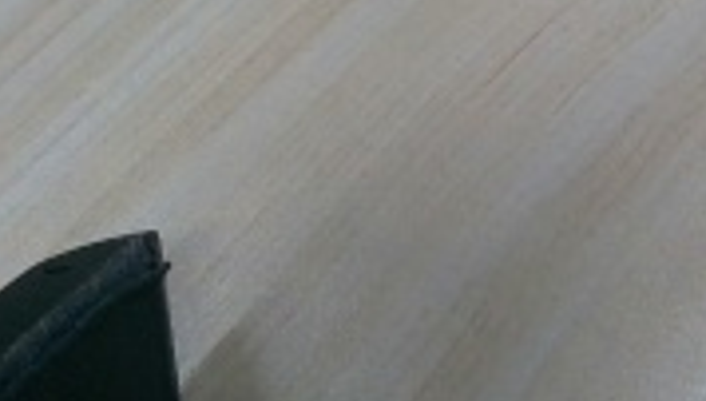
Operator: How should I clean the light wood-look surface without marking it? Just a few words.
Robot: Wipe gently with a soft cloth.
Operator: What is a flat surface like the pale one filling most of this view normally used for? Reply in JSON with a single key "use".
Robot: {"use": "supporting things placed on it"}
Operator: I need to know which of pixel (176, 343) and pixel (73, 287) is farther from the camera.
Robot: pixel (176, 343)
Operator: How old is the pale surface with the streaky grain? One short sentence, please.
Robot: I can't tell its age from the photo.
